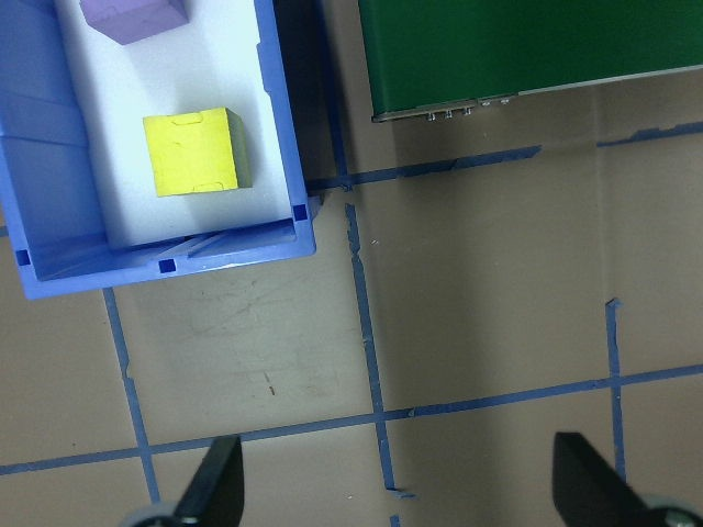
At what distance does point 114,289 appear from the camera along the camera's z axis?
49.5cm

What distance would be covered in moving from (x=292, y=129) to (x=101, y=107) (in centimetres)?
20.2

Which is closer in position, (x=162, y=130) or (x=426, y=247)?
(x=162, y=130)

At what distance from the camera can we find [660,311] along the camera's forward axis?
0.503 metres

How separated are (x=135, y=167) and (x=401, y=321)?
0.284 meters

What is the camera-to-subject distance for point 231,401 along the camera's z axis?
1.700ft

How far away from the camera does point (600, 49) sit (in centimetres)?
38.8

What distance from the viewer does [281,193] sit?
45.4cm

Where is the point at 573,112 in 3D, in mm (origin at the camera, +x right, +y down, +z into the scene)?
(200, -139, 466)

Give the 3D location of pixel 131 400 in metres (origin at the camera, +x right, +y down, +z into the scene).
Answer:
(-0.229, 0.139, 0.516)

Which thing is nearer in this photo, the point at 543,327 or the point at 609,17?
the point at 609,17

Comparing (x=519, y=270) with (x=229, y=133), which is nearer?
(x=229, y=133)

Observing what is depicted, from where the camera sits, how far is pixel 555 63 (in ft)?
1.281

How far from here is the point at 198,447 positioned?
0.527 m

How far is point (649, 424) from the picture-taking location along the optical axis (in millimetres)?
526

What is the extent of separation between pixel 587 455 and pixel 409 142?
1.250ft

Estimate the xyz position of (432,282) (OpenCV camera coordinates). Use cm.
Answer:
(7.4, 1.8, 49.6)

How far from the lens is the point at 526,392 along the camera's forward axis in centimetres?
51.8

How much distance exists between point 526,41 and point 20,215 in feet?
1.292

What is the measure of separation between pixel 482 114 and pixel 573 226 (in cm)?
13.9

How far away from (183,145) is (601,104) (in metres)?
0.369
